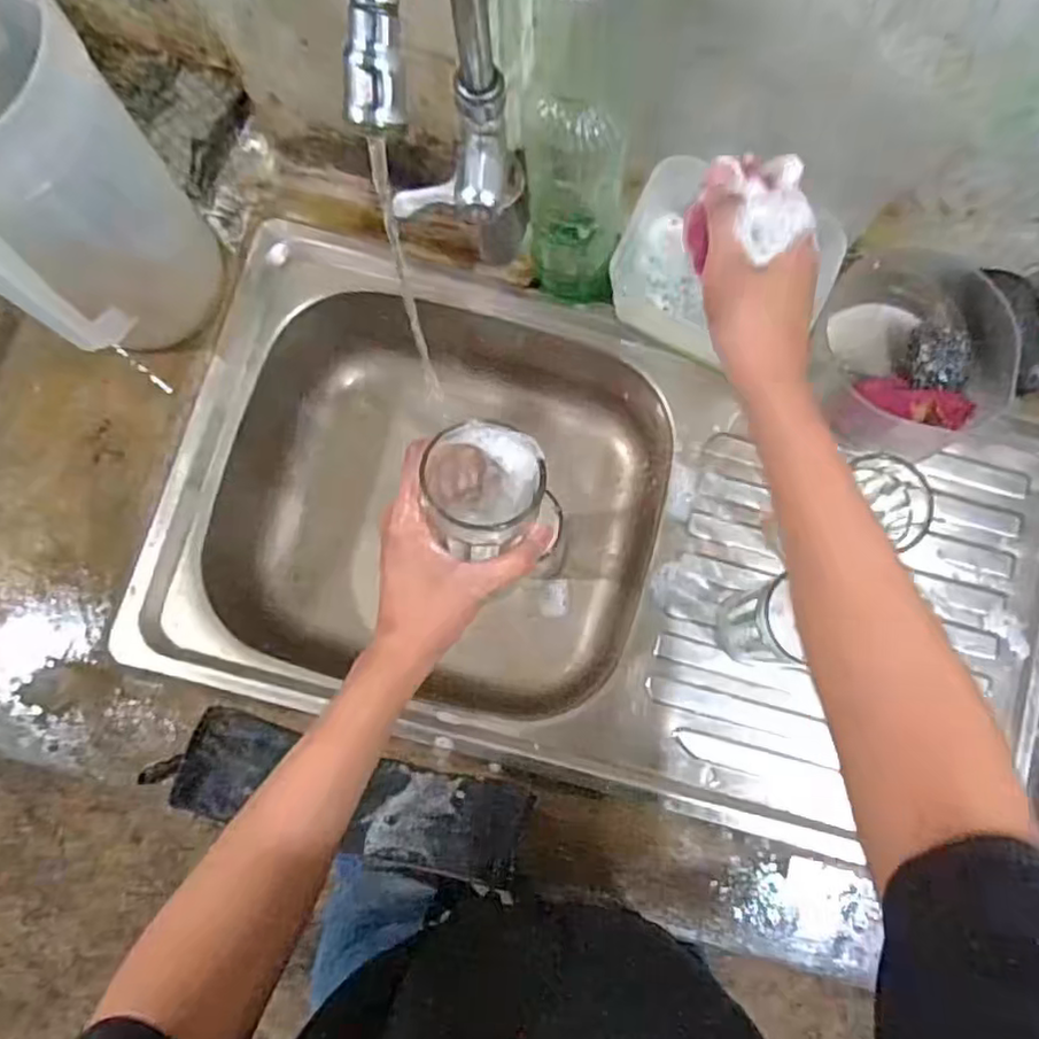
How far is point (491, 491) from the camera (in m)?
0.417
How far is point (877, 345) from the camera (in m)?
0.554
